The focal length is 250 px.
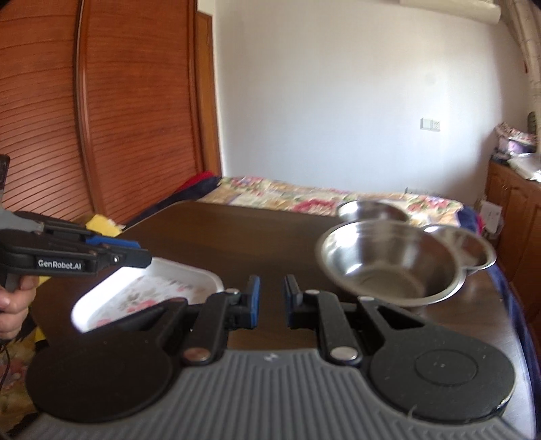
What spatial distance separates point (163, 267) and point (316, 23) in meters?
2.21

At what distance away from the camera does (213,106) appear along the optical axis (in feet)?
7.08

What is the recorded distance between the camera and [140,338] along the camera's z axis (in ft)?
0.19

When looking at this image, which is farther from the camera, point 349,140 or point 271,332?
point 349,140

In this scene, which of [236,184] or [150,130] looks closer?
[150,130]

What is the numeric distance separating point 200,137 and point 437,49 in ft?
6.36

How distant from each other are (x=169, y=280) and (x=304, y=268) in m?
0.19

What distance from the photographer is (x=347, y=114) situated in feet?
6.03

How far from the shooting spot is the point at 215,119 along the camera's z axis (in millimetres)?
2199

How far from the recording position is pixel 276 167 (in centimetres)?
227.8

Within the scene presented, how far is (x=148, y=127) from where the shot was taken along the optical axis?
100.4 cm

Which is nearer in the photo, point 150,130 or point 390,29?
point 150,130

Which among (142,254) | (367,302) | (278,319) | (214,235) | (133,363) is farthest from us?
(214,235)

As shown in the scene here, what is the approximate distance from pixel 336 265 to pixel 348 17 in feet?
7.06

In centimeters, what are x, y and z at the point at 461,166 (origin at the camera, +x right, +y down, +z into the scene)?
(156.7, -47.3, 159.6)

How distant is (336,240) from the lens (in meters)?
0.31

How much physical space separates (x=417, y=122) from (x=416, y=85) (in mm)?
314

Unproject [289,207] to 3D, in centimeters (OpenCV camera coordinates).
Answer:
(8.2, -7.9, 123.0)

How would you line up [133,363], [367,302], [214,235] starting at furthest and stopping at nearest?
[214,235] > [367,302] > [133,363]

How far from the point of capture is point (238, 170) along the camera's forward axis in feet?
8.04

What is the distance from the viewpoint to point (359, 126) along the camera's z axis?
1840 millimetres

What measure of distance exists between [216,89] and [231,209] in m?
2.10

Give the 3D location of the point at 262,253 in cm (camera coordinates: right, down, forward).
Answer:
(-1.7, 4.6, 37.9)
